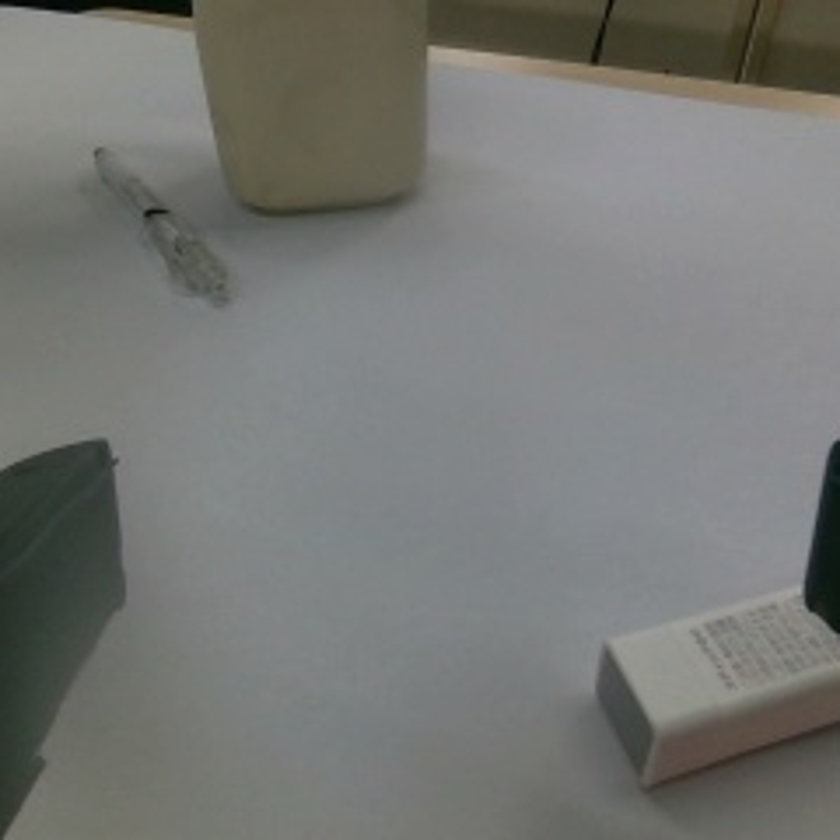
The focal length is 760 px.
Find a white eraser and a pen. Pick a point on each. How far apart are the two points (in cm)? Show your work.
White eraser: pixel (726, 680), depth: about 12.6 cm
Pen: pixel (190, 260), depth: about 27.5 cm
Offset in the image plane: about 16.3 cm
Depth offset = 27.5 - 12.6 = 14.9 cm
Distance = sqrt(offset in the image plane^2 + depth offset^2) = sqrt(16.3^2 + 14.9^2) = 22.1 cm
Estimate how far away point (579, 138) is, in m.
0.353
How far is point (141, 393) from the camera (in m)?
0.221
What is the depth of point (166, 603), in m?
0.165
